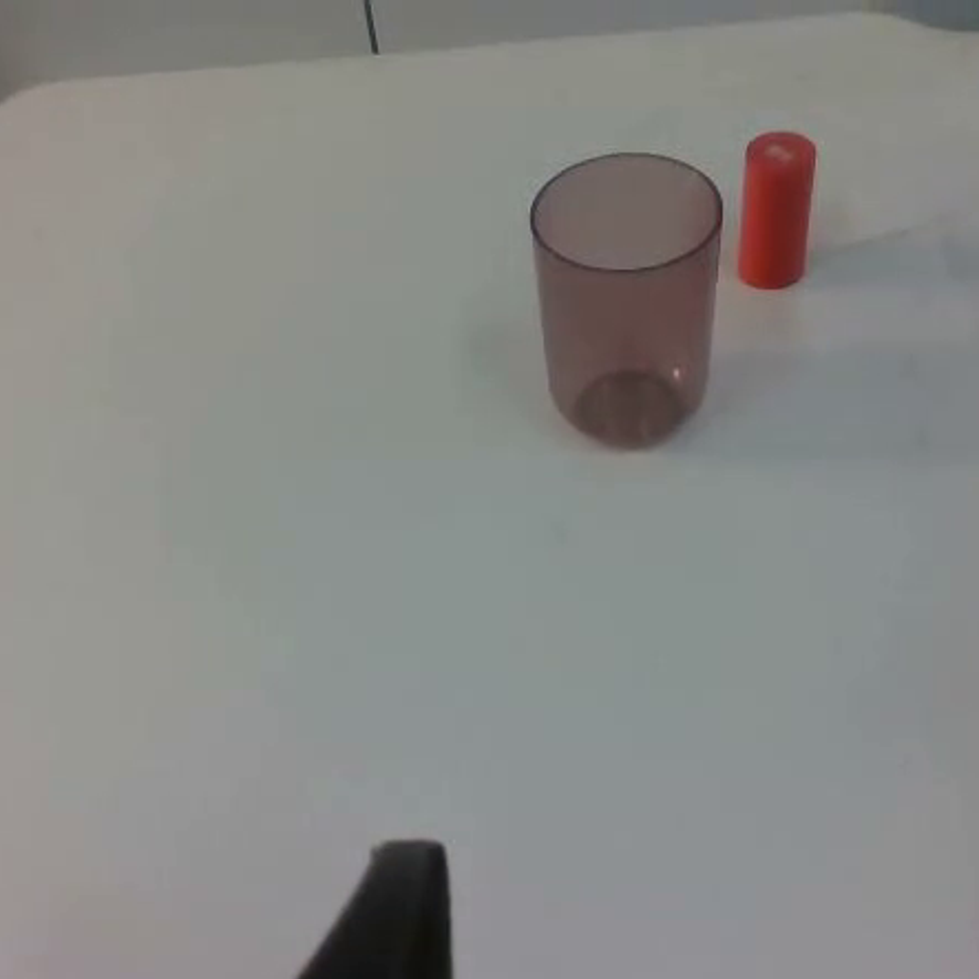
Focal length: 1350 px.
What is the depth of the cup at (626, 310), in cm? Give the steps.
True size ≈ 11.3 cm
Endpoints: (626, 153), (626, 449)
Size in pixels = 449 − 153 = 296 px
Depth = focal length × true size ÷ size in pixels = 1350 × 11.3 ÷ 296 = 51.5 cm
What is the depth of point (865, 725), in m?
0.45
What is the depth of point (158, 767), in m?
0.46
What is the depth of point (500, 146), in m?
0.69
